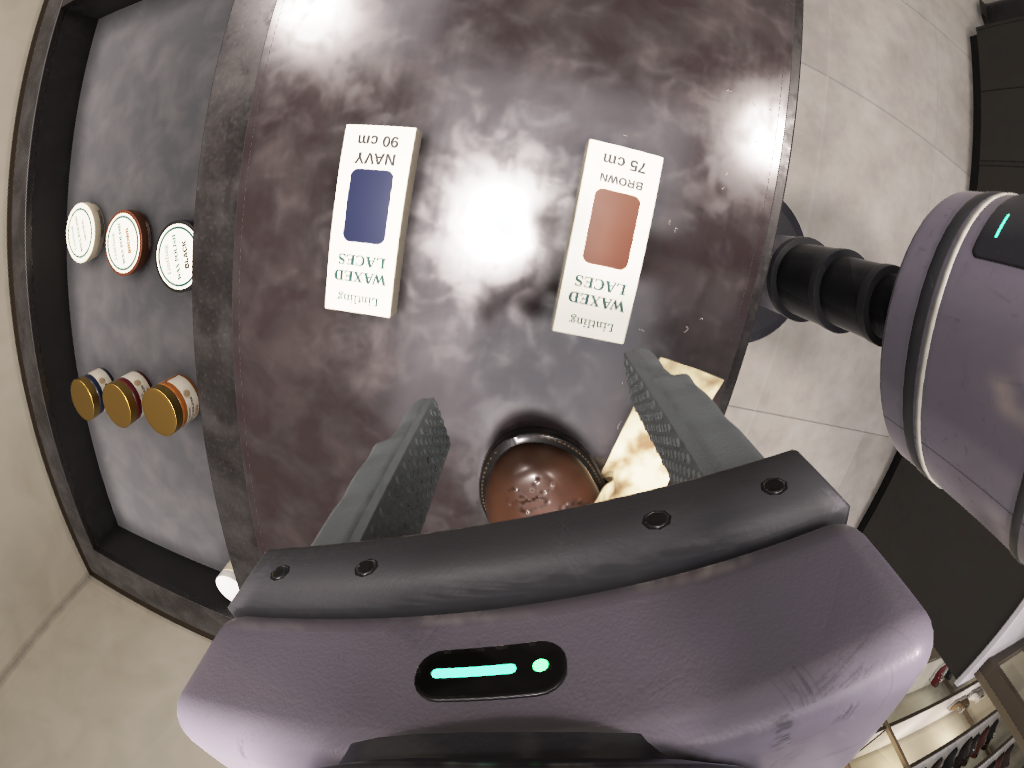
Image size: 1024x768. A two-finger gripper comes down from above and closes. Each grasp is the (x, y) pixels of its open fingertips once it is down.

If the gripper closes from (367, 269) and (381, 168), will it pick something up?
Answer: No

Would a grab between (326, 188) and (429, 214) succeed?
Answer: Yes

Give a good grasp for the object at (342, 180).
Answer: [[327, 215], [423, 225]]

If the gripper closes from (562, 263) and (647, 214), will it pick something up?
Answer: No

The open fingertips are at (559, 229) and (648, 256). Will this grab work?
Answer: Yes

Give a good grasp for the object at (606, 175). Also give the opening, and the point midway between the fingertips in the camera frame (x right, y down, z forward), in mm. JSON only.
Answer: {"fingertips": [[552, 231], [654, 253]], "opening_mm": 72, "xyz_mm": [62, -95, 282]}

